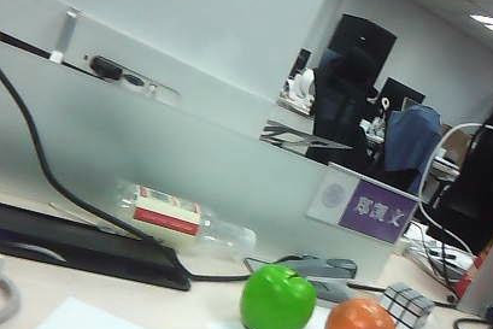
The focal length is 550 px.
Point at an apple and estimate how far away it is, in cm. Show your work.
Pixel: (277, 303)
Edges: (245, 283), (306, 323)
Size in pixels = √((306 − 245)² + (323 − 283)²) = 73 px
Real size ≈ 7.6 cm
Depth = focal length × real size / size in pixels = 550 × 7.6 / 73 = 57.3 cm
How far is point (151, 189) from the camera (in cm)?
67.4
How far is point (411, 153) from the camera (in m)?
3.527
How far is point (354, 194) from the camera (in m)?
0.817
